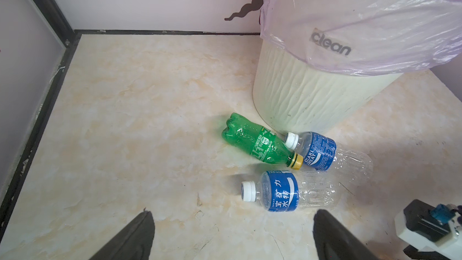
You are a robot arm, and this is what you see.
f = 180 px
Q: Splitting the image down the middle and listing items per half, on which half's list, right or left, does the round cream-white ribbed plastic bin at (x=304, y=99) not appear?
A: Left
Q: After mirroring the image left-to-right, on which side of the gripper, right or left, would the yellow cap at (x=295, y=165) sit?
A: Left
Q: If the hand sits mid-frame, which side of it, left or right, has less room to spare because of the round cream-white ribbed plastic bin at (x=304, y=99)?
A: Right
